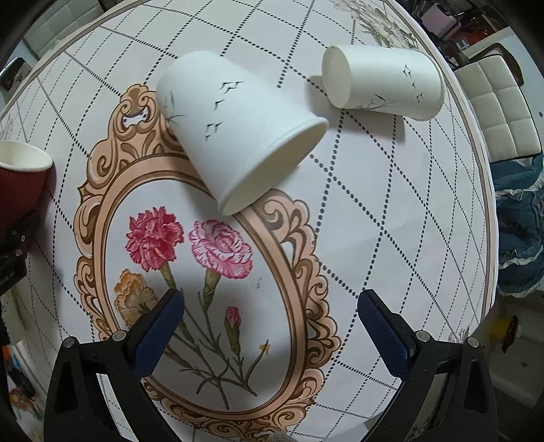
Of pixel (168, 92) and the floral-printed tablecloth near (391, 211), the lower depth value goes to pixel (168, 92).
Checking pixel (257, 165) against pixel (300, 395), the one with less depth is pixel (257, 165).
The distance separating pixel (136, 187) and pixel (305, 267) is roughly 13 centimetres.
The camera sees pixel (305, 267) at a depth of 14 centimetres.
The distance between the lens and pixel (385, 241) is 16 centimetres.
